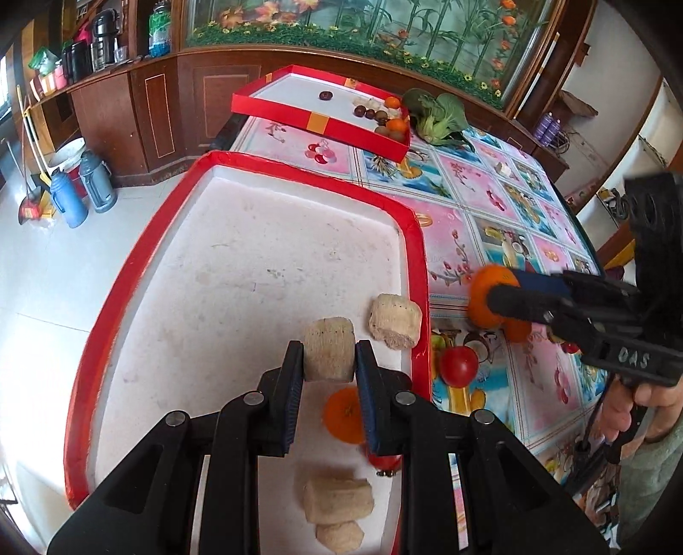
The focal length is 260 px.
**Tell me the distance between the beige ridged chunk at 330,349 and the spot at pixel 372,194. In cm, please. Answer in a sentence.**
The vector from the beige ridged chunk at 330,349 to the spot at pixel 372,194 has a length of 16.7cm.

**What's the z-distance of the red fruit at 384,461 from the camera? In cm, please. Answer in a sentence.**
Relative to the camera, the red fruit at 384,461 sits at a depth of 12.0cm.

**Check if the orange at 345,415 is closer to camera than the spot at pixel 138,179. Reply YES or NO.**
YES.

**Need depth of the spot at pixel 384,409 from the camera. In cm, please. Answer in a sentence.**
Relative to the camera, the spot at pixel 384,409 sits at a depth of 7.4cm.

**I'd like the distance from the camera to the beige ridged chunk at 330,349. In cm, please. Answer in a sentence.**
The distance between the lens and the beige ridged chunk at 330,349 is 10.6cm.

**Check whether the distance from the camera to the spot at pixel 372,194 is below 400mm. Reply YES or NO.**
YES.

